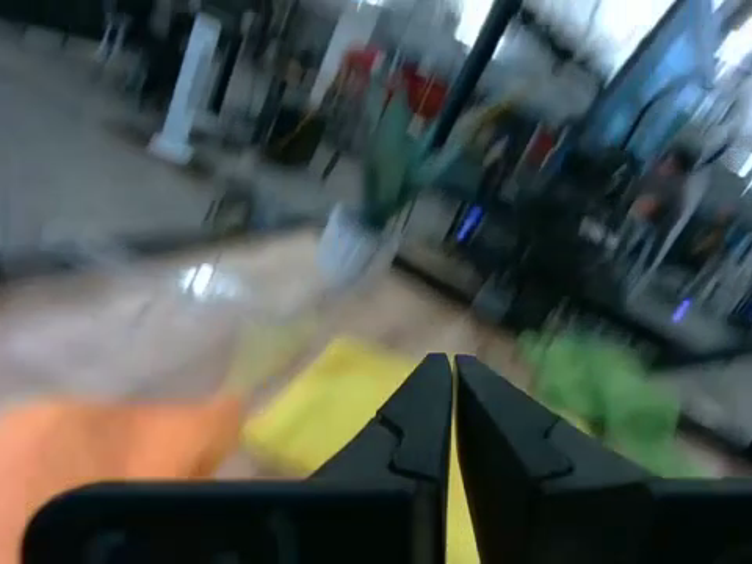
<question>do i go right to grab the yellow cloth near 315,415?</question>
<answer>no</answer>
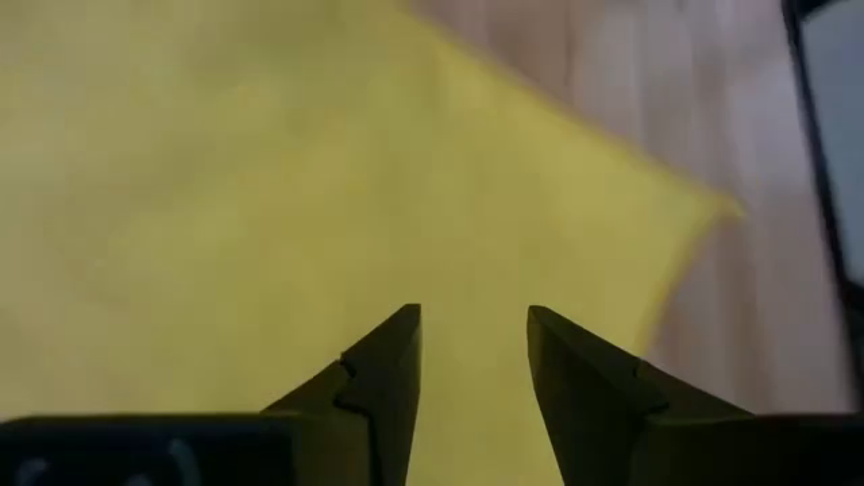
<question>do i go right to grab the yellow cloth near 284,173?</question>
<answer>no</answer>
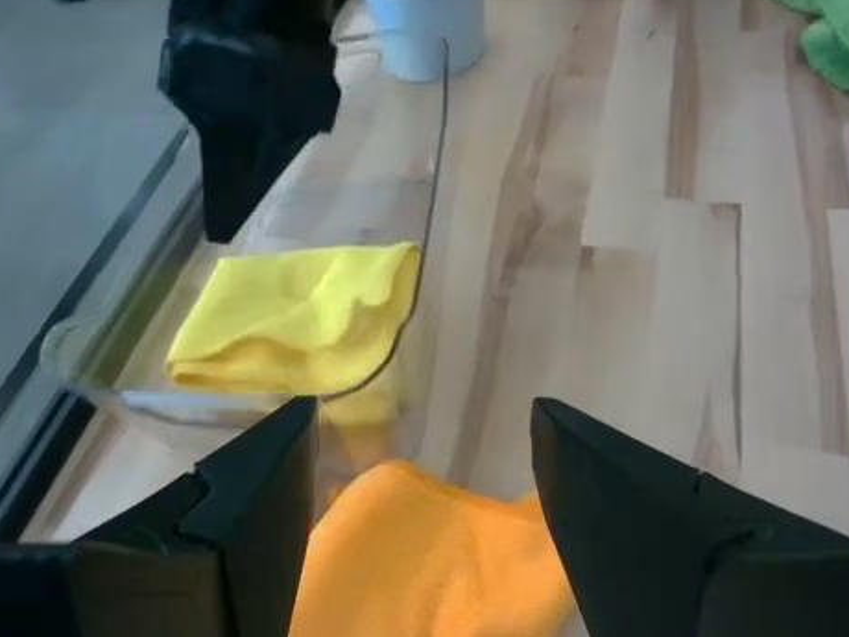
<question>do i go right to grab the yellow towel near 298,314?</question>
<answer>no</answer>
